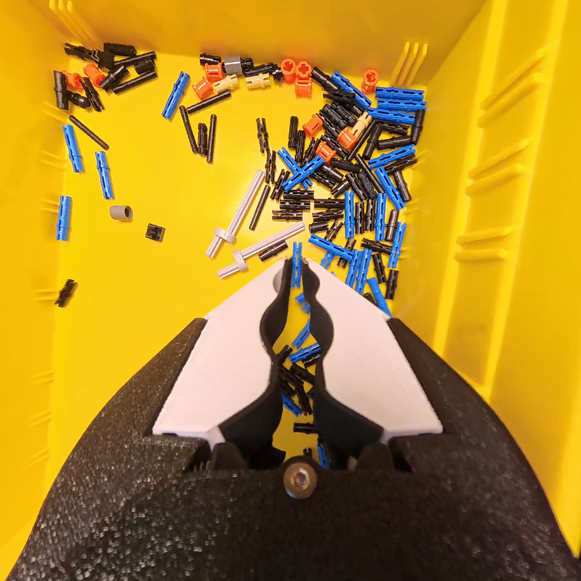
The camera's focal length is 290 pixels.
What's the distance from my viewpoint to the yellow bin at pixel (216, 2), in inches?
5 inches.
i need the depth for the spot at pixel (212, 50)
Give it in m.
0.15 metres.
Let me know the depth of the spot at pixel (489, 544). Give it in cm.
4 centimetres.
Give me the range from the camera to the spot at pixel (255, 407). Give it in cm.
7 centimetres.
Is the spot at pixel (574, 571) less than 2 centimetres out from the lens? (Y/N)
N.
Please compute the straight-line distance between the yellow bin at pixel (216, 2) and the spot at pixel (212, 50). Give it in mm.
28 millimetres.
